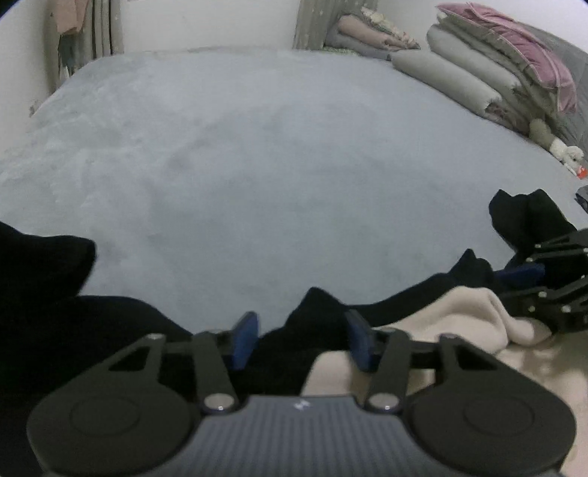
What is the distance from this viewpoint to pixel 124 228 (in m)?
0.19

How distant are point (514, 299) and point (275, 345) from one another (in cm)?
17.8

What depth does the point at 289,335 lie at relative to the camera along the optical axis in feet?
0.46

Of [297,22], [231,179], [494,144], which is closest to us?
[231,179]

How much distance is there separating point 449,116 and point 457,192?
0.52 meters

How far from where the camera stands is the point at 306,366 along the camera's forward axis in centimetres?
12.2

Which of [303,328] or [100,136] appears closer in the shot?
[303,328]

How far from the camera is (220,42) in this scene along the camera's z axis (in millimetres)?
1802

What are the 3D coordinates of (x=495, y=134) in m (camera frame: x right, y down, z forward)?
(0.659, -0.356, 0.697)

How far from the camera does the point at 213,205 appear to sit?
0.23 m

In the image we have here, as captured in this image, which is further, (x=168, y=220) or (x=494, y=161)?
(x=494, y=161)

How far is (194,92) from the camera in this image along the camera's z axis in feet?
1.57

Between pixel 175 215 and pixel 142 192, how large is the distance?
0.05m

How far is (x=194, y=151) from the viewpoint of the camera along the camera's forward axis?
0.959ft

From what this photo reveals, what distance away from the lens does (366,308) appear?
16.6 centimetres

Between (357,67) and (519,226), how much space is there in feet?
3.31

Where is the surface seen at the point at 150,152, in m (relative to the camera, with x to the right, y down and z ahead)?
(-0.166, -0.101, 0.283)

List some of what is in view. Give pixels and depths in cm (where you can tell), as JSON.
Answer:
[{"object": "grey bed", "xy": [276, 164], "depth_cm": 28.9}, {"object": "cream sweatshirt", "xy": [464, 314], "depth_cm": 14.0}, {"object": "small soft toy", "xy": [565, 155]}]
